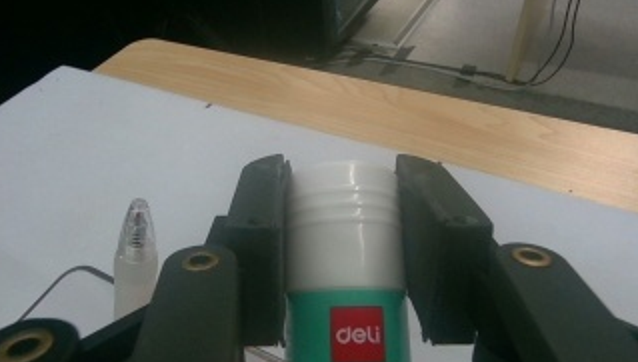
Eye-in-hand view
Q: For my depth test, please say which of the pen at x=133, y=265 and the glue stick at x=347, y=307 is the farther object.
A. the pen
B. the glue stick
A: A
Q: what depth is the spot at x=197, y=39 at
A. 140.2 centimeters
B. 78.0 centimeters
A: A
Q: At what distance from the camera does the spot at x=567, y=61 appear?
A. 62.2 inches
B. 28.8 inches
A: A
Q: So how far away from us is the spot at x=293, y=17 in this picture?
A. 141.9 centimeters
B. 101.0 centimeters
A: A
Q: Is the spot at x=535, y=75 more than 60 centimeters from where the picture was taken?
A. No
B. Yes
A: B
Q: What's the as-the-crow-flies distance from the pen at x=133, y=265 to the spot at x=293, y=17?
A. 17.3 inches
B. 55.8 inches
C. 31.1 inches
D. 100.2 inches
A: B
